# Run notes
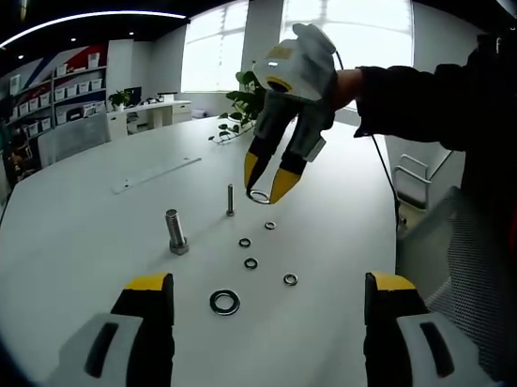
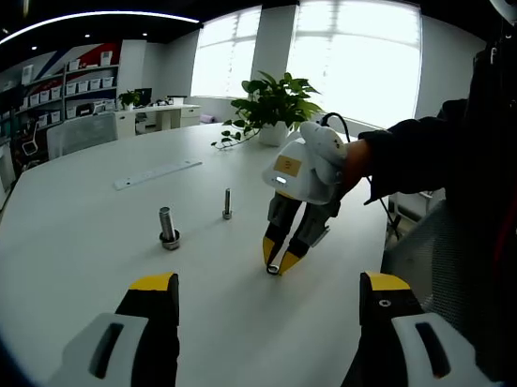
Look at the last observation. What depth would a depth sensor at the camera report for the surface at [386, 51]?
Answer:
Approximately 144.2cm
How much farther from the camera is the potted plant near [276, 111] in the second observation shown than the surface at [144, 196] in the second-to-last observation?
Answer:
40.6cm
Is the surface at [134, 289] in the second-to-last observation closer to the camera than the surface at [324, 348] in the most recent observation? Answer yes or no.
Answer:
Yes
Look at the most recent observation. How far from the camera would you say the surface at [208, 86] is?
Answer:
Approximately 308.0cm
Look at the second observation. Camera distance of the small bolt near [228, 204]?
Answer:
Approximately 36.6cm
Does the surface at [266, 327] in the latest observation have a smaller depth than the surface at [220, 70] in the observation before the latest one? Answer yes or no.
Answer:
Yes
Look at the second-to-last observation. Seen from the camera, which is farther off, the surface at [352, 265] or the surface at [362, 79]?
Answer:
The surface at [352, 265]
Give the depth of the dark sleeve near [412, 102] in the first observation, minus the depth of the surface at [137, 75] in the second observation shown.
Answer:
-274.8cm
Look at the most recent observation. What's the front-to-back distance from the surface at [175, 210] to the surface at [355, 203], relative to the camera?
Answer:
Approximately 12.0cm
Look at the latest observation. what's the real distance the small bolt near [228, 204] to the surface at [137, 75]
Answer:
Approximately 425.4cm
